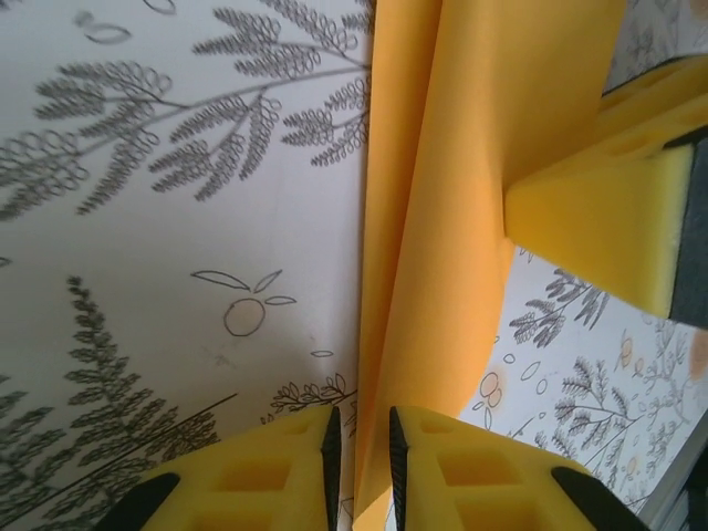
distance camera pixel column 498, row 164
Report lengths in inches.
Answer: about 4.2 inches
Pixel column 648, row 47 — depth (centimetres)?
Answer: about 17.5 centimetres
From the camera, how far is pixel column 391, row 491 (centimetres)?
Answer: about 11.4 centimetres
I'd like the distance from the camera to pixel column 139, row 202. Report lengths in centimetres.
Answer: about 7.4 centimetres
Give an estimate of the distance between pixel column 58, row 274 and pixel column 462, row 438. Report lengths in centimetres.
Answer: about 7.2 centimetres
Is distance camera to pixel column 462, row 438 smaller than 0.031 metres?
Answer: no
